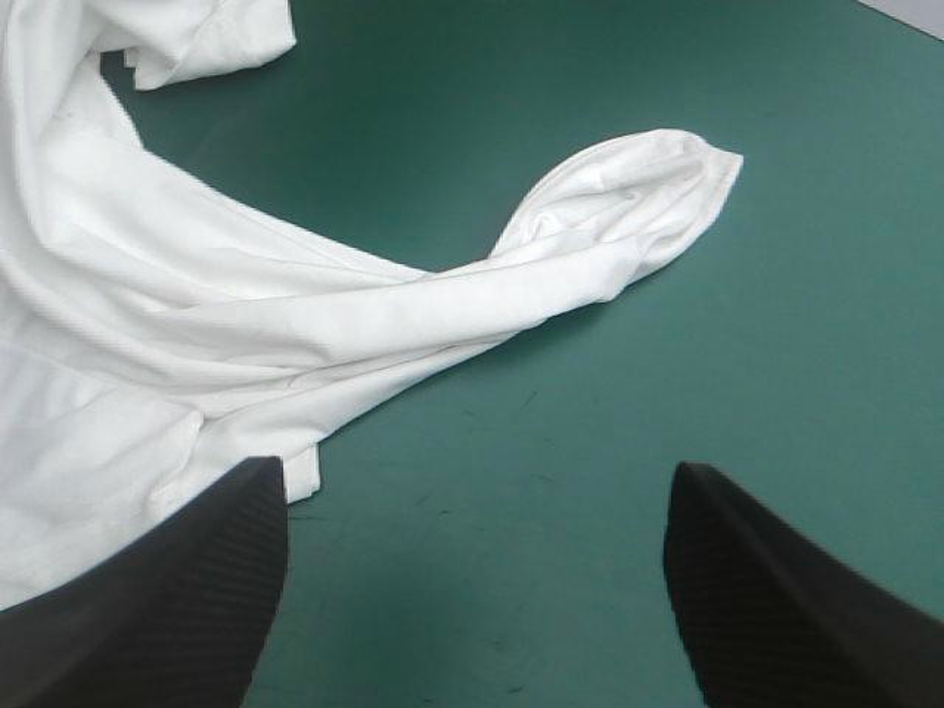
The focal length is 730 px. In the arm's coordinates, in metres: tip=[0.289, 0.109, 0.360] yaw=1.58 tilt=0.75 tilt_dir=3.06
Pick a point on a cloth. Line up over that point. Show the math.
Cloth: pixel (188, 332)
Where the gripper would land: (418, 578)
Gap right in the picture ~ -0.133 m
Gap up in the picture ~ 0.124 m
Picture right, in the arm's axes = (cos(yaw), sin(yaw)) = (cos(1.58), sin(1.58)) = (-0.009, 1.000)
Picture up, in the arm's axes = (-sin(yaw), cos(yaw)) = (-1.000, -0.009)
Move = gap right * picture right + gap up * picture up = -0.133 * (-0.009, 1.000) + 0.124 * (-1.000, -0.009) = (-0.123, -0.134) m
Goal = tip + move = (0.289, 0.109) + (-0.123, -0.134) = (0.166, -0.025) m
Length of the move = sqrt((-0.123)**2 + (-0.134)**2) = 0.182 m
Lined up before the move (within 0.02 m)? 0.182 >= 0.02, so no
